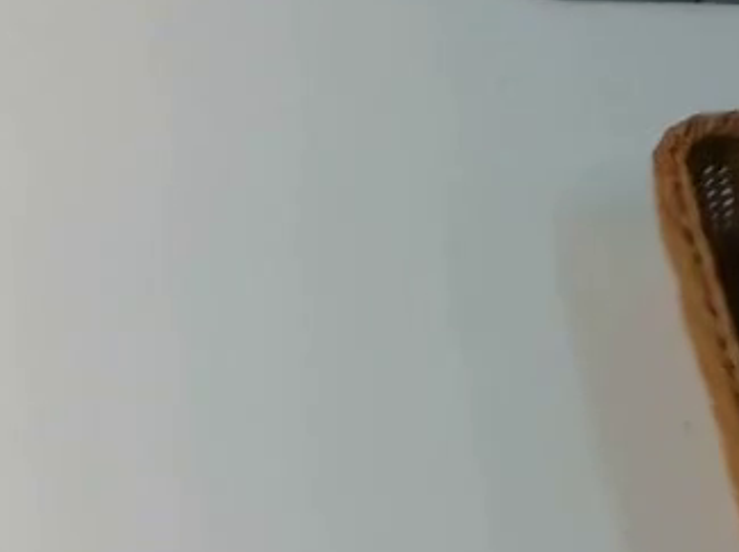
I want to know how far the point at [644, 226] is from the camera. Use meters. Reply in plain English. Relative to the camera, the point at [644, 226] sits at a depth of 0.646 m.
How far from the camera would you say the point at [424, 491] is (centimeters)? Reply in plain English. The camera sees the point at [424, 491] at a depth of 53.7 cm.
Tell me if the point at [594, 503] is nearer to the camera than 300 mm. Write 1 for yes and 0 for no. 0
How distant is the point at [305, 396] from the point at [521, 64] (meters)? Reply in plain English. distance from the point at [521, 64] to the point at [305, 396] is roughly 0.241 m
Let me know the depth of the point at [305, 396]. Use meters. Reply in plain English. In camera coordinates, the point at [305, 396] has a depth of 0.563 m.
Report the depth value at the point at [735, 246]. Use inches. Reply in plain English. From the lens, the point at [735, 246] is about 24.8 in away.
